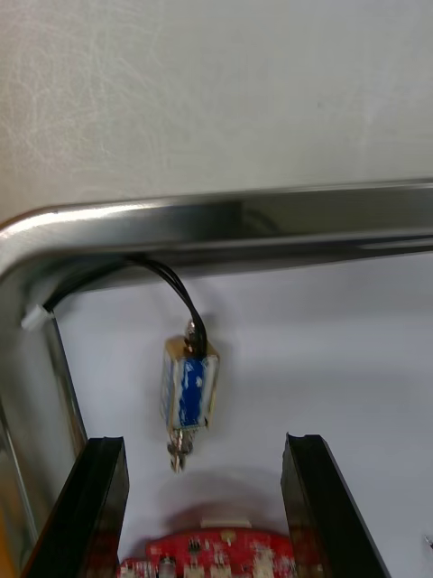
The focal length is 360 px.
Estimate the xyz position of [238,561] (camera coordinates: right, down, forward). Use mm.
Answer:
(12, 113, 140)

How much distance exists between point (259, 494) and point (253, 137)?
14.0cm

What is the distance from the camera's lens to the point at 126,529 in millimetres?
151

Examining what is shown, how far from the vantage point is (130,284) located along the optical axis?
4.78 inches

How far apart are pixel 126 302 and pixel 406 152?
10.6 centimetres

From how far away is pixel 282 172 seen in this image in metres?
0.12

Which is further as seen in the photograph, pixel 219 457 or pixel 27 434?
pixel 219 457

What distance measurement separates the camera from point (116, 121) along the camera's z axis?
11.1cm

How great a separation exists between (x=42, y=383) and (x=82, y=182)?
0.223 ft

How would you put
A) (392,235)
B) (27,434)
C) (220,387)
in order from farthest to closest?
(220,387), (27,434), (392,235)

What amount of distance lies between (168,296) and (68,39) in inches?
3.34

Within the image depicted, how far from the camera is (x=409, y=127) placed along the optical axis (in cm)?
11.3

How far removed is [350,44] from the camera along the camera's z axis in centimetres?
10.7

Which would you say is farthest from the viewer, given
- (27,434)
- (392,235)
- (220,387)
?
(220,387)

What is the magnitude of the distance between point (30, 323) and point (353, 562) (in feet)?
0.34

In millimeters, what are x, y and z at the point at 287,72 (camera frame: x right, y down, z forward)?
(25, -64, 109)

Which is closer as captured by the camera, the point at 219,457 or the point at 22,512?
the point at 22,512

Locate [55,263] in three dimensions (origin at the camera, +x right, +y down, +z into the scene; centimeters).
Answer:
(-4.3, -0.5, 10.0)

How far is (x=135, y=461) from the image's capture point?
0.464 feet

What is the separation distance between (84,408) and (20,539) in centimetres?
4.4

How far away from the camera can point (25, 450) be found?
0.368ft

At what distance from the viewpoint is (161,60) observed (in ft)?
0.35

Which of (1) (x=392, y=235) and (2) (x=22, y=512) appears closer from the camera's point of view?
(1) (x=392, y=235)
